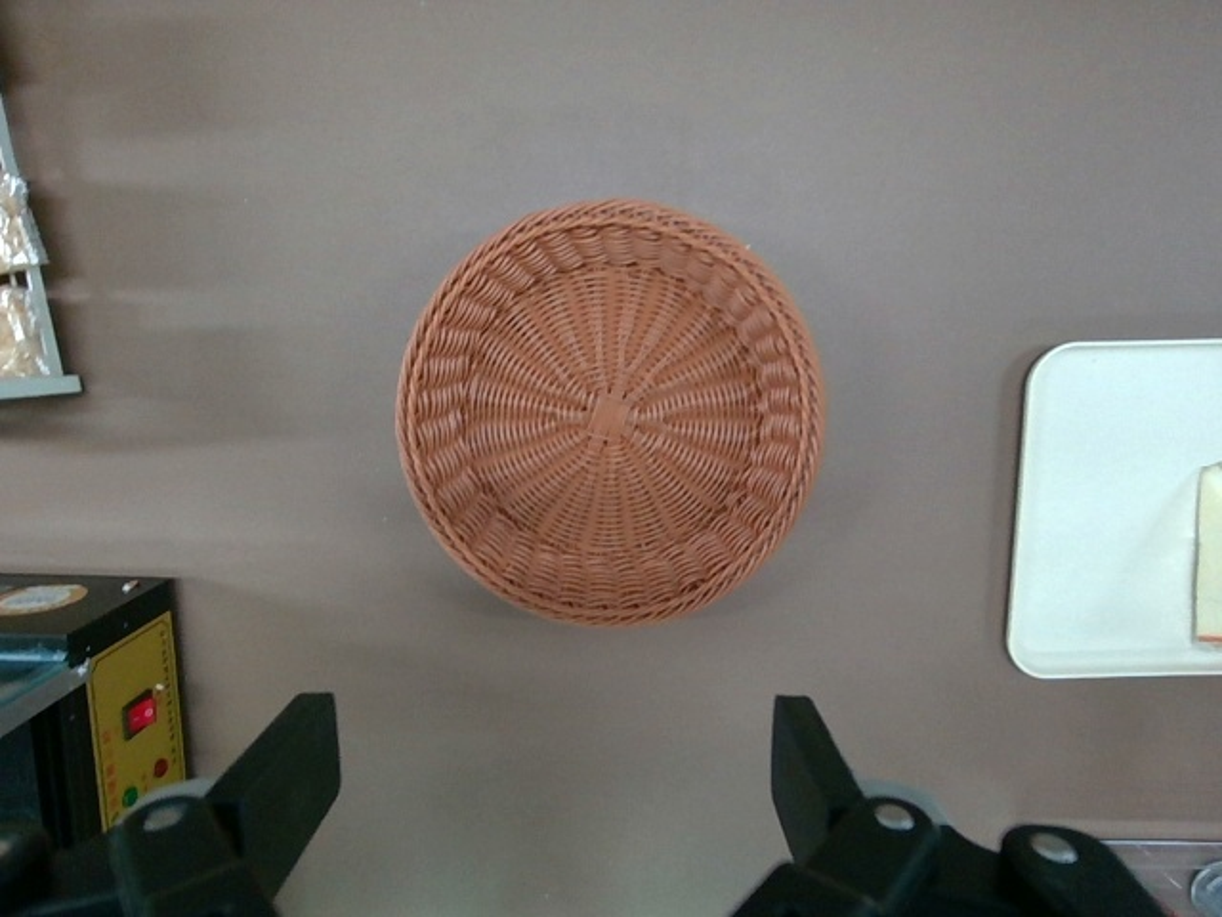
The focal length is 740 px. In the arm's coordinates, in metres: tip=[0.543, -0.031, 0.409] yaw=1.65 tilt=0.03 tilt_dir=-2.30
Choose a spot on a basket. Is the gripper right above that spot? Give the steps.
Basket: at (611, 409)
Spot straight below the gripper: (606, 461)
Offset right in the image ≈ 0.005 m
Offset up in the image ≈ 0.039 m
Image right, in the arm's axes = (cos(yaw), sin(yaw)) = (cos(1.65), sin(1.65)) = (-0.079, 0.997)
Image up, in the arm's axes = (-sin(yaw), cos(yaw)) = (-0.997, -0.079)
Move = offset right × image right + offset up × image up = 0.005 × (-0.079, 0.997) + 0.039 × (-0.997, -0.079) = (-0.039, 0.002) m
Goal = tip + move = (0.543, -0.031) + (-0.039, 0.002) = (0.504, -0.029) m
Length of the move = √((-0.039)² + 0.002²) = 0.039 m
Lined up (within 0.02 m)? 0.039 ≥ 0.02, so no
